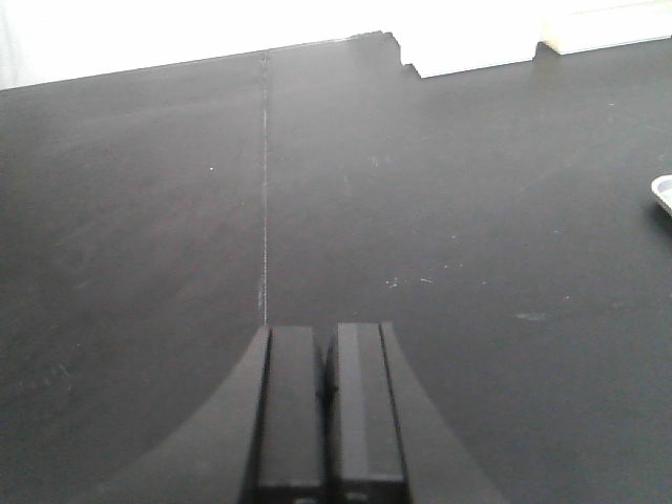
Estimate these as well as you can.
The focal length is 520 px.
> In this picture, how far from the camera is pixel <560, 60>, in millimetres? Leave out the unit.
570
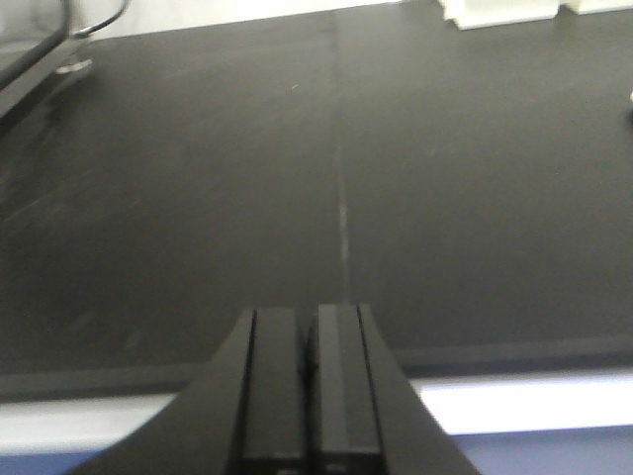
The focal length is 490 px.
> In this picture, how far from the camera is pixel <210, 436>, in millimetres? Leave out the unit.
71
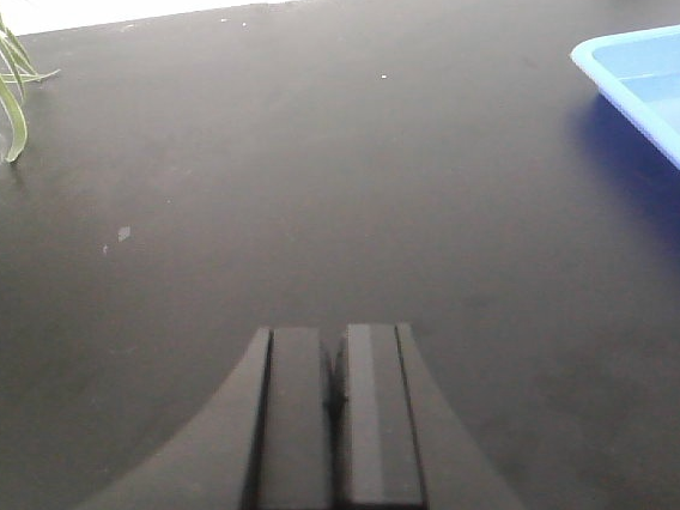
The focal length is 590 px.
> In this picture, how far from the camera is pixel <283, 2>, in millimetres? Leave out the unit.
730
